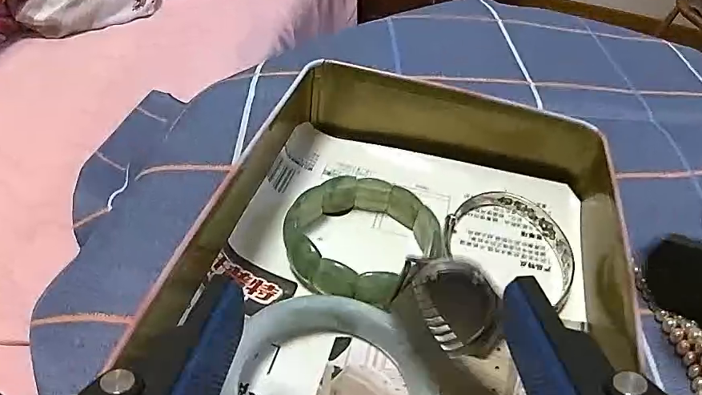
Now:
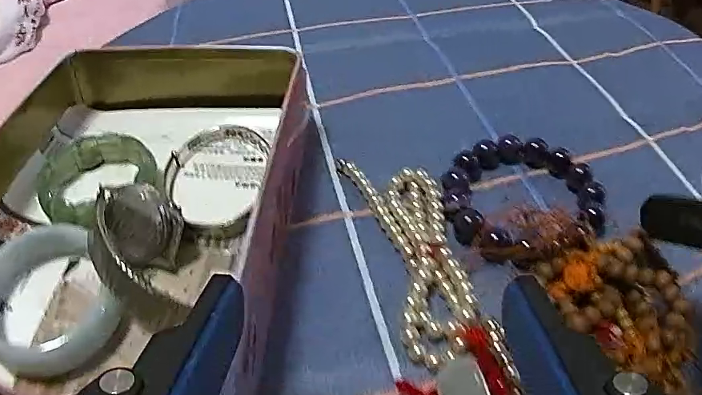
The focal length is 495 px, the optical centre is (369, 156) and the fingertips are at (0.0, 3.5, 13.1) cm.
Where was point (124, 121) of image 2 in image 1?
[365, 157]
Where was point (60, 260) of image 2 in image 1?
[324, 337]
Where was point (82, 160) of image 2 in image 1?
[331, 202]
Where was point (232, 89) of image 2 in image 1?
[506, 148]
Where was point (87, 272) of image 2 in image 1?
[366, 358]
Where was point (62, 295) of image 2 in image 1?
[333, 385]
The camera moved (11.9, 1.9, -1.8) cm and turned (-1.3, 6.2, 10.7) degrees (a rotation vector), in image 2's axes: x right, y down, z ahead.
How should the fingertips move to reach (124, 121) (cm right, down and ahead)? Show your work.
Same point in image 1: (365, 157)
Lens distortion: too large to triangulate
Estimated depth ~ 27.3 cm
Right of the camera ~ -14.9 cm
Down from the camera ~ -2.1 cm
Offset = (right, down, depth) - fingertips = (-14.9, -2.1, 27.3) - (0.0, 3.5, 13.1) = (-14.9, -5.6, 14.2) cm
Between the fingers? no
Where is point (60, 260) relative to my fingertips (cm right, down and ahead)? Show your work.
Same point in image 1: (324, 337)
Lens distortion: too large to triangulate
Estimated depth ~ 19.2 cm
Right of the camera ~ -14.3 cm
Down from the camera ~ 4.8 cm
Offset = (right, down, depth) - fingertips = (-14.3, 4.8, 19.2) - (0.0, 3.5, 13.1) = (-14.3, 1.3, 6.1) cm
Between the fingers? no
